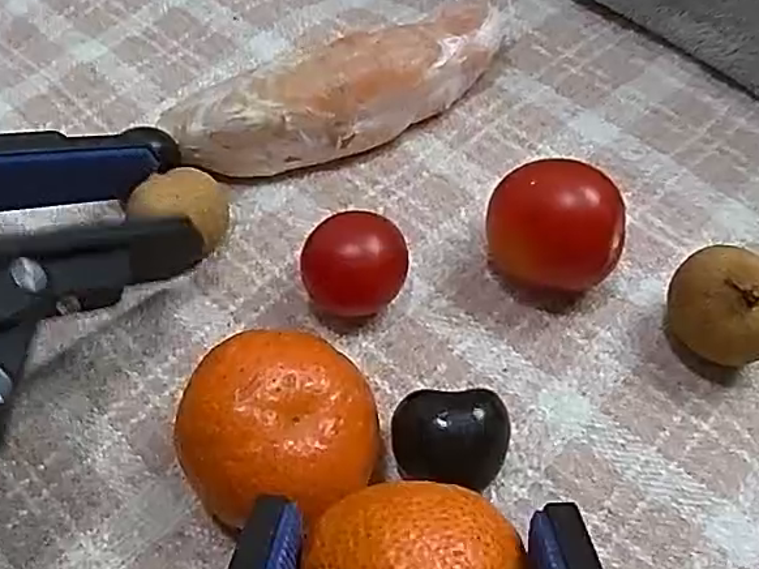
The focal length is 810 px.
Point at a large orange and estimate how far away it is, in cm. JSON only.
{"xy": [273, 416], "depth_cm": 14.6}
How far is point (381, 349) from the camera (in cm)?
18.7
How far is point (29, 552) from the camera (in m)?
0.16
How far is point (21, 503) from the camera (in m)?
0.17
